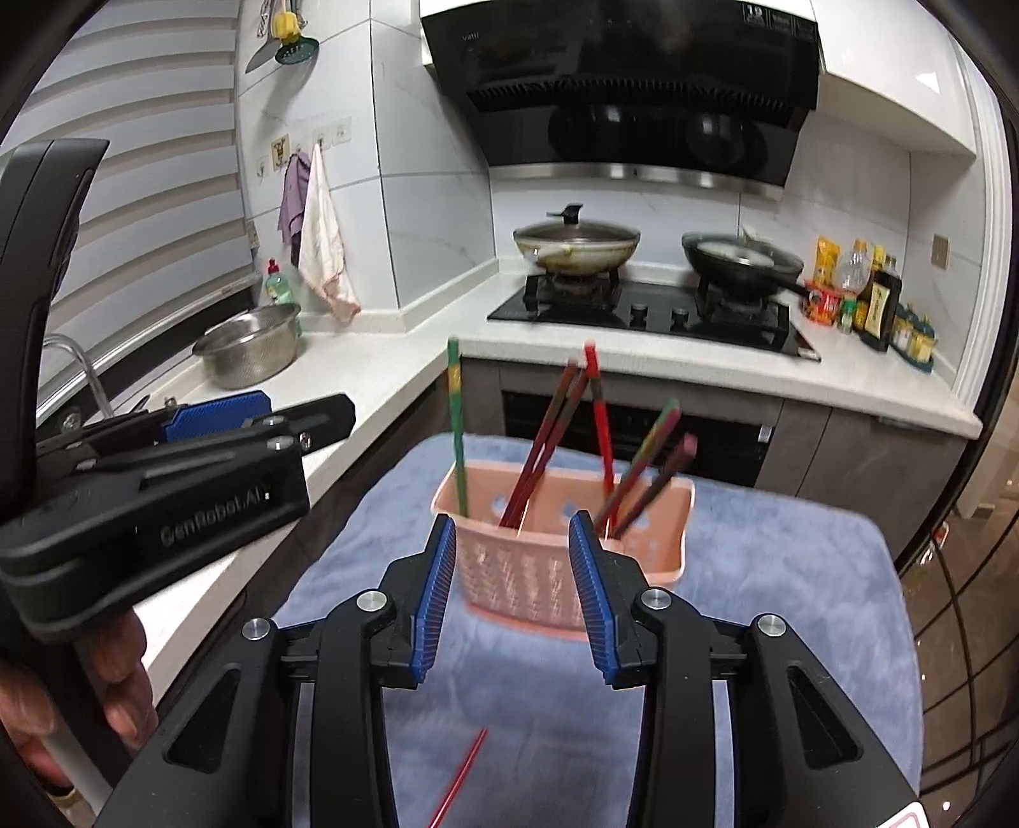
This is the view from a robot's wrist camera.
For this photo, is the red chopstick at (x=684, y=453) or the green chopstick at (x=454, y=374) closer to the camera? The red chopstick.
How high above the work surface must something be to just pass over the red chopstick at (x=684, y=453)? 23.0 cm.
